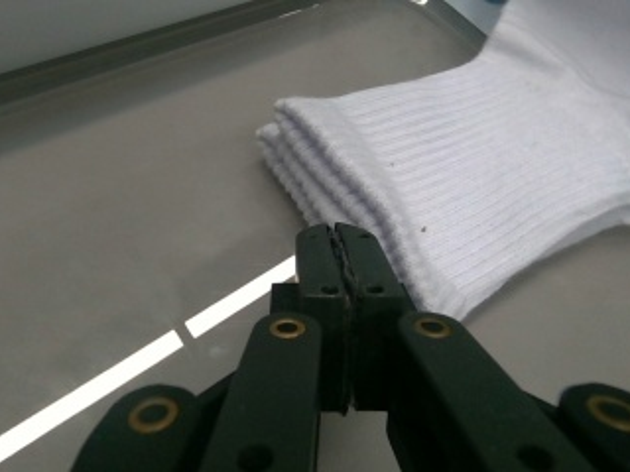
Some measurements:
Let me know the depth of the ribbed cuff at pixel (483, 166).
(A) 125 mm (B) 83 mm

(A)

Let me know the depth of pixel (601, 341).
(A) 132 mm (B) 44 mm (C) 77 mm

(A)

Let me know the depth of pixel (207, 356).
(A) 220 mm (B) 103 mm

(B)

Let me know the depth of pixel (28, 118).
(A) 60 mm (B) 123 mm (C) 29 mm (D) 255 mm

(B)

Let me know the depth of pixel (146, 136).
(A) 130 mm (B) 266 mm

(A)

Let me know the depth of pixel (548, 134).
(A) 142 mm (B) 70 mm

(A)

depth of pixel (264, 63)
(A) 157 mm (B) 234 mm

(A)

